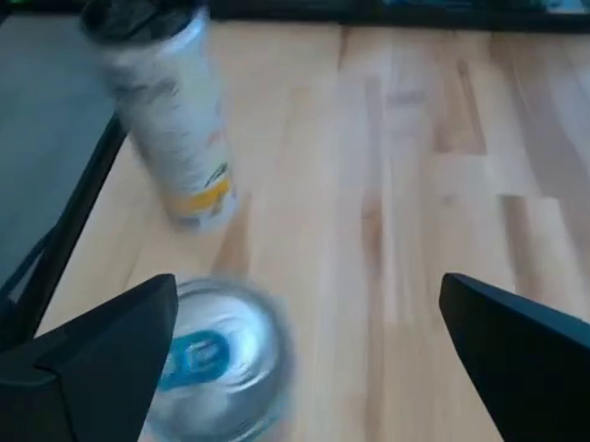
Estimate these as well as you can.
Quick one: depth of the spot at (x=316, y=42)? 17.1 inches
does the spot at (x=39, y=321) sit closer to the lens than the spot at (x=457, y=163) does yes
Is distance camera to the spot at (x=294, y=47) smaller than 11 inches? no
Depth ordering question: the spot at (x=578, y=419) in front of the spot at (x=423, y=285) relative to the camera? yes
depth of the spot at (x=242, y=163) 13.3 inches
